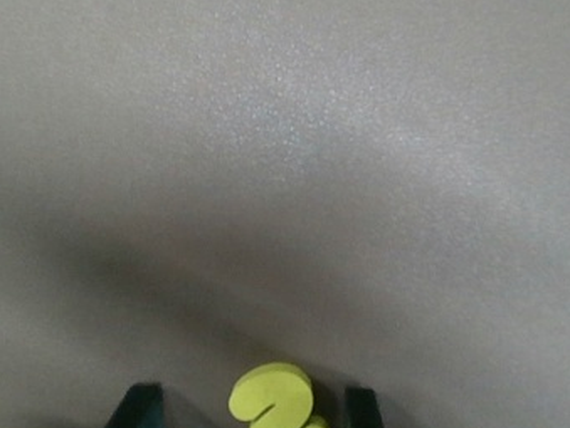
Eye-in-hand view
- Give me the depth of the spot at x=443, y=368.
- From the lens, the spot at x=443, y=368 is about 15.6 cm away.
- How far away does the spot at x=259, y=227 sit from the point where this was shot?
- The depth of the spot at x=259, y=227 is 15.4 cm.
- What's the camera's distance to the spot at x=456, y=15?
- In this image, the depth of the spot at x=456, y=15 is roughly 15.2 cm.
